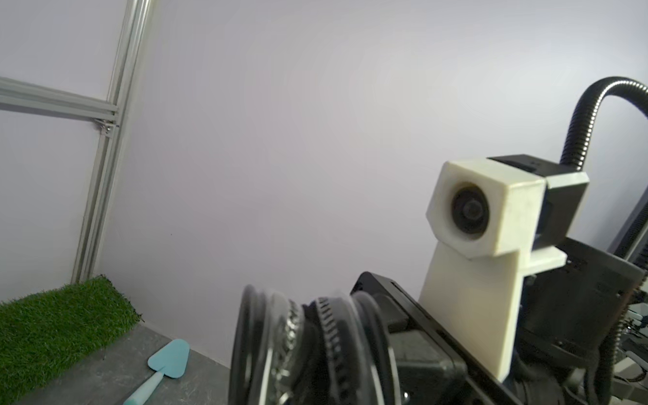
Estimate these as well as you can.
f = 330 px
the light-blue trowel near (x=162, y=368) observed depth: 58.0 cm
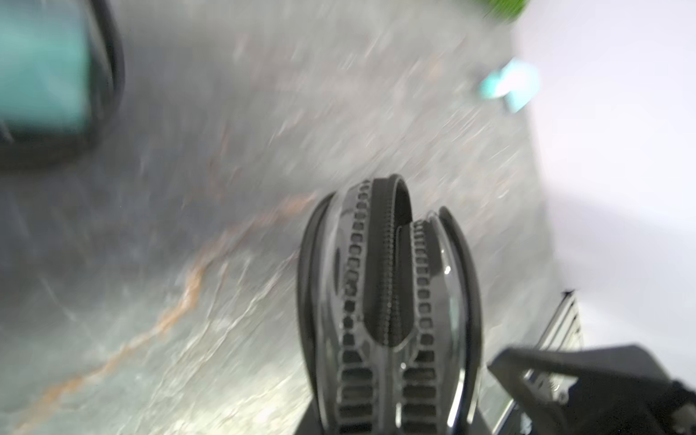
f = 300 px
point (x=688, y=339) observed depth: 46.6 cm
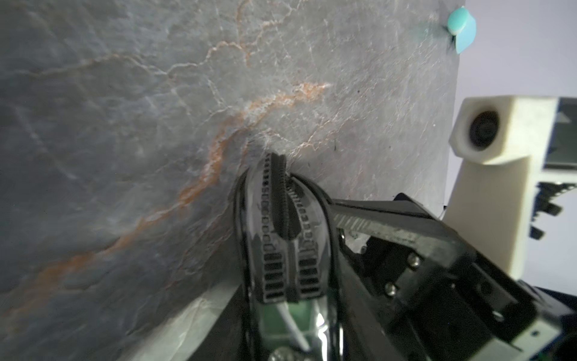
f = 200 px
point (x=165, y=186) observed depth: 8.3 cm
